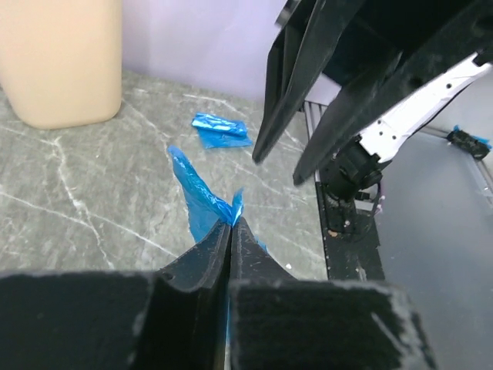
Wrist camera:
Question: Relative to the hand, does the trash bin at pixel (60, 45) fall on the left or right?
Answer: For the trash bin, it's left.

Question: How deep is the trash bin relative to the fingertips, in the gripper's pointing direction (centimetres)?
Answer: Approx. 34.5 cm.

